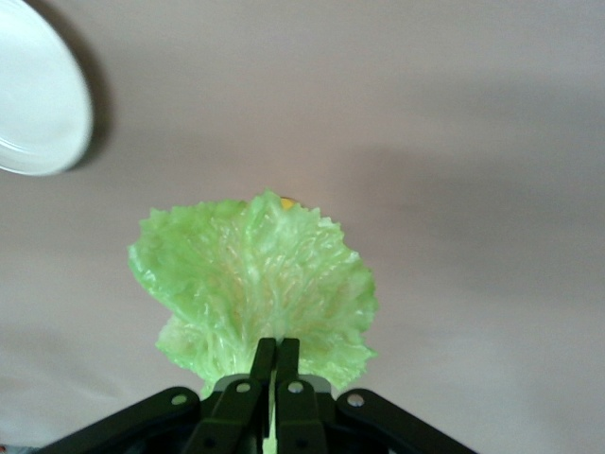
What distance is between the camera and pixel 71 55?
36.1 cm

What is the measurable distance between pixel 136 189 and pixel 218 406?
0.404 metres

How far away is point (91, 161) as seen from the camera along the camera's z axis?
440 mm

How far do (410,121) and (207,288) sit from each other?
0.979ft

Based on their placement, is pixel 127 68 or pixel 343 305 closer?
pixel 343 305

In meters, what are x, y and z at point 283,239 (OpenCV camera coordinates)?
(-0.010, 0.005, 0.158)

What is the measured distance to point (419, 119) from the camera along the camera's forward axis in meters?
0.373

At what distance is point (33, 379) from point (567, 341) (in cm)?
91.6

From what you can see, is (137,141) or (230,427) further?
(137,141)

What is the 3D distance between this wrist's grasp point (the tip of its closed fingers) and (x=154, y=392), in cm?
62.6

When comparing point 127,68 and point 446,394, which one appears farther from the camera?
point 446,394

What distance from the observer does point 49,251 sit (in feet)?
1.710

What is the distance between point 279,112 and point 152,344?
1.461ft

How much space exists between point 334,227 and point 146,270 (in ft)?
0.270

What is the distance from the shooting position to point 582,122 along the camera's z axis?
358 millimetres

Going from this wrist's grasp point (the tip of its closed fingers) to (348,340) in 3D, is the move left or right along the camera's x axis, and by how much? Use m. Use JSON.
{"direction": "right", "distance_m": 0.029}

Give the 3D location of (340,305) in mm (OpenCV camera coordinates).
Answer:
(15, 33, 155)

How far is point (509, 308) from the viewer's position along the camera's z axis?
1.595 feet

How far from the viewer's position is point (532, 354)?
52.5 centimetres

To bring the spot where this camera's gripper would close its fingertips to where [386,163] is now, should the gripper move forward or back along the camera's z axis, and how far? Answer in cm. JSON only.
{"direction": "forward", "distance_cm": 23.6}

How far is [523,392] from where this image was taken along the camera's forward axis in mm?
569

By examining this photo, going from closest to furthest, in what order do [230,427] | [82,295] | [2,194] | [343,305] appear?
[230,427] < [343,305] < [2,194] < [82,295]

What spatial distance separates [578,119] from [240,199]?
1.197ft

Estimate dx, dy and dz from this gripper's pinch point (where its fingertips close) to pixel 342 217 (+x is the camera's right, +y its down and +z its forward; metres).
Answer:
(0.056, -0.073, 0.276)

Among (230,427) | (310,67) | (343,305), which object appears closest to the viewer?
(230,427)

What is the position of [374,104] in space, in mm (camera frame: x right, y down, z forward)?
(71, -126, 370)

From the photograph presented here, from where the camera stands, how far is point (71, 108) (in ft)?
1.280
